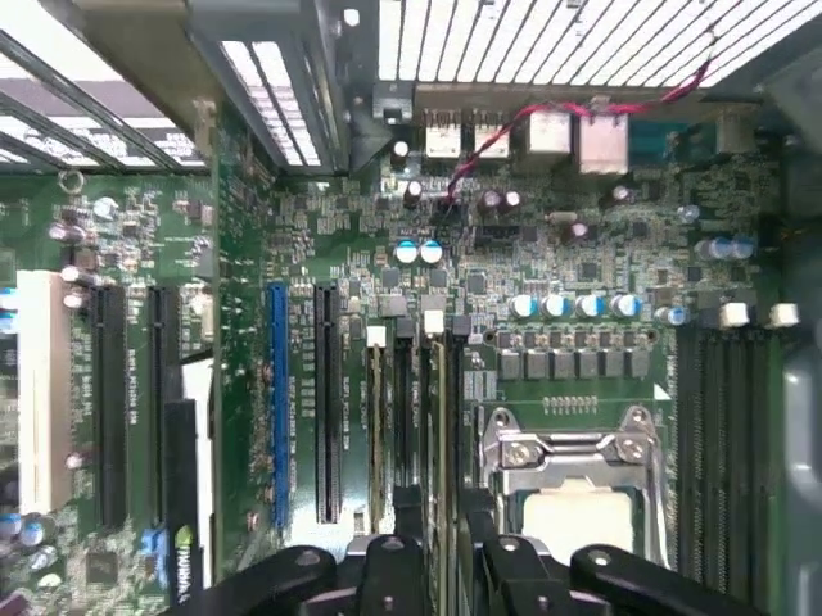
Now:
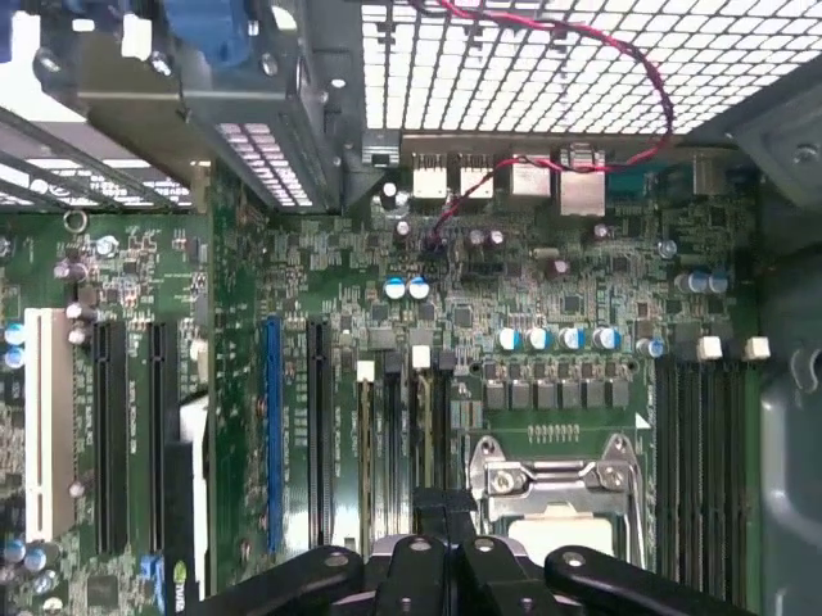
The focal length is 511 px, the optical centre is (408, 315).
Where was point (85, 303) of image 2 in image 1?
[82, 267]
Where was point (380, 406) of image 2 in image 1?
[391, 375]
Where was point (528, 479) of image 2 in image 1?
[544, 452]
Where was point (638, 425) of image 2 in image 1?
[658, 396]
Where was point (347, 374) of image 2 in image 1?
[356, 341]
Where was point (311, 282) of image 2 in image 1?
[318, 247]
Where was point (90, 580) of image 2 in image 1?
[89, 557]
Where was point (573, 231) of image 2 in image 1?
[590, 196]
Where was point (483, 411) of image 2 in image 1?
[497, 381]
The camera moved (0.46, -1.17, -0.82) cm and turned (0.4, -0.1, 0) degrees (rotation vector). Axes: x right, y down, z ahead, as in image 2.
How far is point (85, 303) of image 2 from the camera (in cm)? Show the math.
Same point in image 1: (82, 267)
Lens distortion: small
With the camera's turn undone = (82, 267) rotated by (-0.4, 0.1, 0) degrees = (83, 271)
Parallax in y = 271 - 303 = -32 px
Pixels from centre = 271 - 315 = -44 px
Depth = (focal length × move down - pixels from centre × move ahead) / parallax = (511 × (-1.17) - (-44) × (-0.82)) / (-32) = (-597.87 - 36.08) / (-32) = -633.95 / (-32) = 19.8 cm
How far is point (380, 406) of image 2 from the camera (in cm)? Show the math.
Same point in image 1: (391, 375)
Lens distortion: small
With the camera's turn undone = (391, 375) rotated by (-0.4, 0.1, 0) degrees = (392, 379)
Parallax in y = 379 - 406 = -27 px
Pixels from centre = 379 - 315 = 64 px
Depth = (focal length × move down - pixels from centre × move ahead) / parallax = (511 × (-1.17) - 64 × (-0.82)) / (-27) = (-597.87 - (-52.48)) / (-27) = -545.39 / (-27) = 20.2 cm
